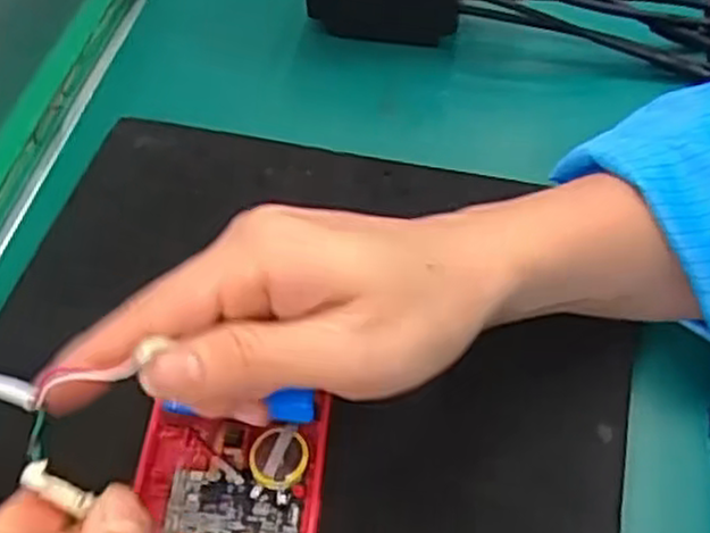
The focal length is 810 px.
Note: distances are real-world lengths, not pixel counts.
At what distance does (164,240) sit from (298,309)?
14.4cm

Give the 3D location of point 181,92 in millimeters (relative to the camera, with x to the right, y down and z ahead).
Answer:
(-94, -95, 436)

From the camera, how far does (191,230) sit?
14.02 inches

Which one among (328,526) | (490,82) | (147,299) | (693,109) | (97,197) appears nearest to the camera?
(147,299)

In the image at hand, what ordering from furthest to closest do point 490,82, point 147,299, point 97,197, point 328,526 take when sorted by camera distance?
1. point 490,82
2. point 97,197
3. point 328,526
4. point 147,299

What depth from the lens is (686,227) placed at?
0.272 meters

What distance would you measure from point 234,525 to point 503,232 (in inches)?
5.16

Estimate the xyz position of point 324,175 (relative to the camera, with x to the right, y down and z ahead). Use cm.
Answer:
(-1.4, -4.2, 36.6)

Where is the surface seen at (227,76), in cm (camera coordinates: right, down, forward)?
(-6.9, -10.4, 43.6)

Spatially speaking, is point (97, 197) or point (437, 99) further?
point (437, 99)

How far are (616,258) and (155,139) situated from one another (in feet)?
0.729

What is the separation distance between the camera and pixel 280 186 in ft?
1.194

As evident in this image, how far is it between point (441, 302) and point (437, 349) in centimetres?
1.4

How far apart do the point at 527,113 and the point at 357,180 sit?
10.9cm

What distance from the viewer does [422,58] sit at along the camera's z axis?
16.61 inches

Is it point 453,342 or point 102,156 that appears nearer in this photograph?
point 453,342

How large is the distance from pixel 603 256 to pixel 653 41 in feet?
0.595

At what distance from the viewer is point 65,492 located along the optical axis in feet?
0.718

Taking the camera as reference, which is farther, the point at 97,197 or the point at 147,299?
the point at 97,197

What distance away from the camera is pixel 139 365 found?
0.221m

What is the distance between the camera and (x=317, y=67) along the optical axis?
0.430 metres

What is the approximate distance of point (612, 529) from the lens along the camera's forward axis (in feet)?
0.903

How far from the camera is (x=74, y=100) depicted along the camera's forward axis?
1.342ft
